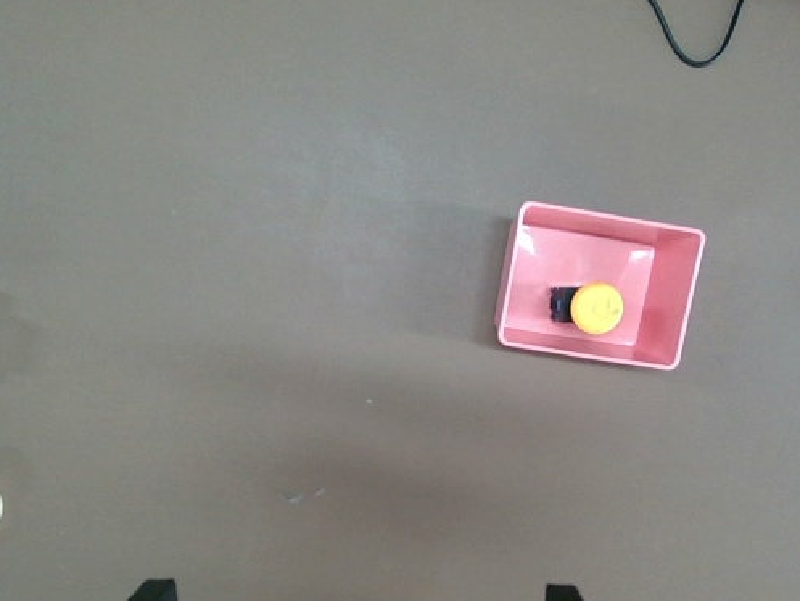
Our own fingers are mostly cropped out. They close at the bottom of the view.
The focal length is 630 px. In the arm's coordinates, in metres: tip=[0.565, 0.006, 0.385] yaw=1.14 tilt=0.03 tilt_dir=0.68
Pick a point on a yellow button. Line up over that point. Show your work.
Yellow button: at (596, 308)
Going straight down, the gripper lands at: (381, 384)
Offset right in the picture ≈ 0.162 m
Offset up in the picture ≈ 0.067 m
Picture right, in the arm's axes = (cos(yaw), sin(yaw)) = (cos(1.14), sin(1.14)) = (0.418, 0.909)
Picture up, in the arm's axes = (-sin(yaw), cos(yaw)) = (-0.909, 0.418)
Move = offset right × picture right + offset up × picture up = 0.162 × (0.418, 0.909) + 0.067 × (-0.909, 0.418) = (0.007, 0.175) m
Target = tip + move = (0.565, 0.006) + (0.007, 0.175) = (0.572, 0.181) m
Length of the move = √(0.007² + 0.175²) = 0.175 m
Lined up before moving (within 0.02 m)? 0.175 ≥ 0.02, so no
